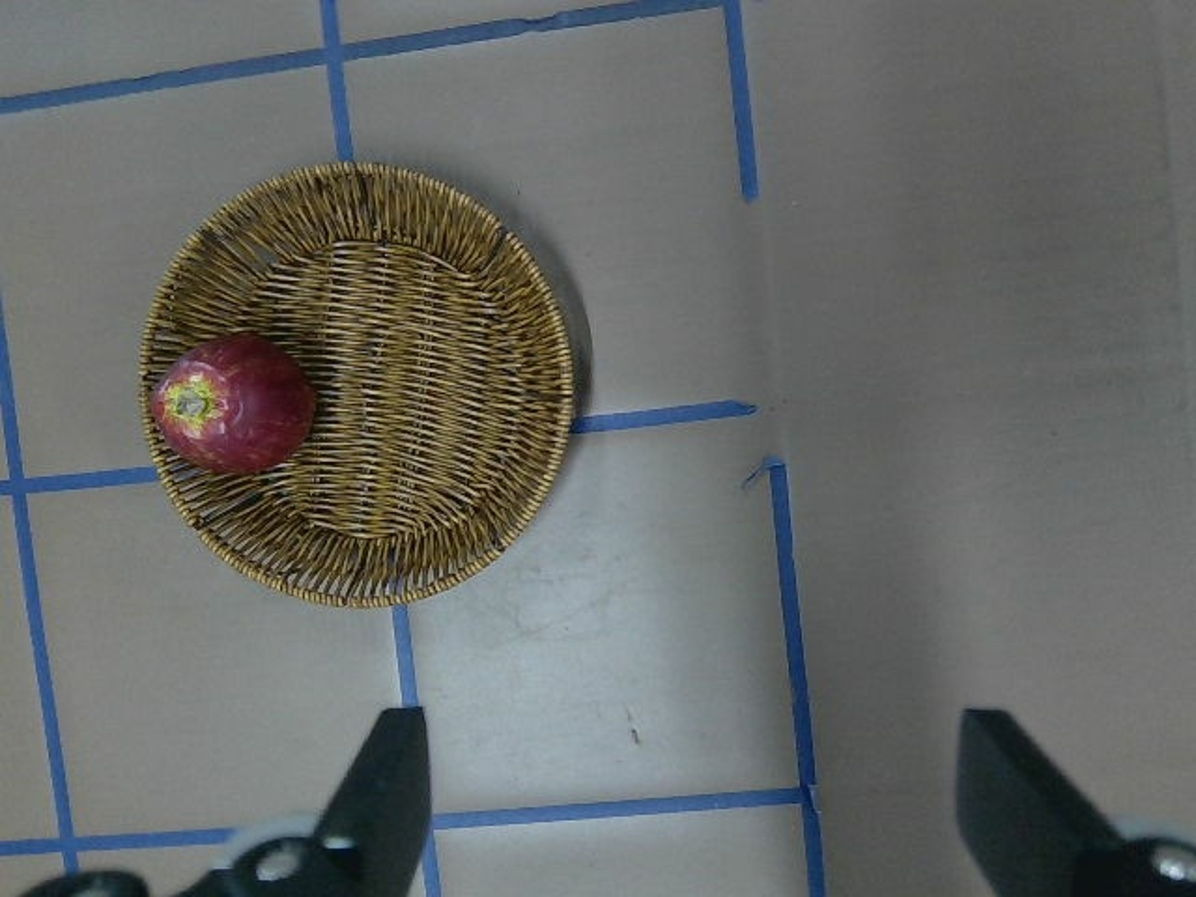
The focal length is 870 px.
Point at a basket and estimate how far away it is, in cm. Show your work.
Location: (432, 354)
Opposite edges: (359, 163), (359, 606)
Size in pixels = 606 - 163 = 443 px
Real size ≈ 25.2 cm
Distance from the camera = focal length × real size / size in pixels = 870 × 25.2 / 443 = 49.5 cm
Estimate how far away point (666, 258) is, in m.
0.516
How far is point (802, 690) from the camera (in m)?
0.521
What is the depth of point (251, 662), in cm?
54.2
